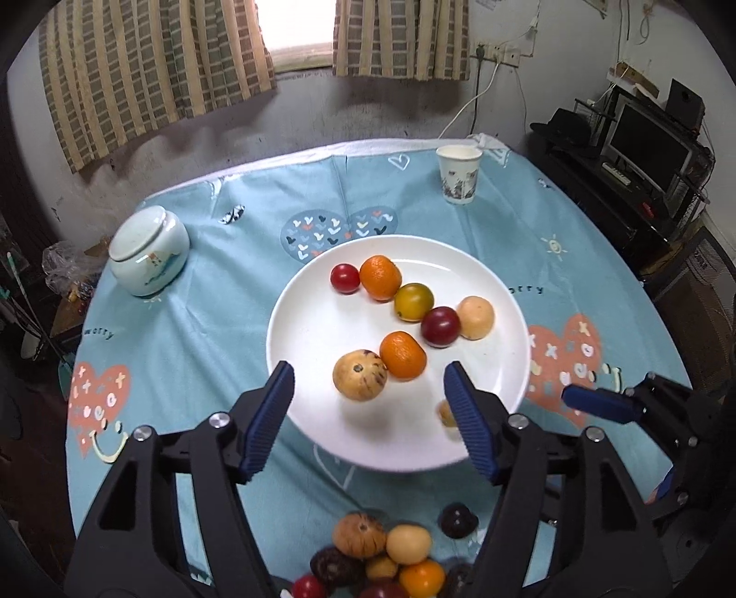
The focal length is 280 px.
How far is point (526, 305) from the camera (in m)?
0.303
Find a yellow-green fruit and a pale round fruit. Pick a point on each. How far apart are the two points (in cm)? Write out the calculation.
Yellow-green fruit: at (414, 301), depth ≈ 27.0 cm
Pale round fruit: at (475, 317), depth ≈ 26.3 cm
Difference across the image ≈ 6.2 cm
Depth difference = 27.0 - 26.3 = 0.7 cm
Distance = √(difference across the image² + depth difference²) = √(6.2² + 0.7²) = 6.2 cm
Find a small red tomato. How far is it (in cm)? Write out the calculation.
Location: (344, 278)
Edge pixels: (345, 263), (345, 294)
Size in the image = 294 - 263 = 31 px
True size ≈ 3.3 cm
Distance from the camera = focal length × true size / size in the image = 280 × 3.3 / 31 = 29.8 cm
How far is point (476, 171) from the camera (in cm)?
38.5
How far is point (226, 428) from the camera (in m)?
0.069
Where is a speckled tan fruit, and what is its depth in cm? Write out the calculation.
Location: (360, 381)
Edge pixels: (338, 390), (382, 361)
Size in the image = √((382 - 338)² + (390 - 361)²) = 53 px
True size ≈ 4.5 cm
Distance from the camera = focal length × true size / size in the image = 280 × 4.5 / 53 = 23.8 cm
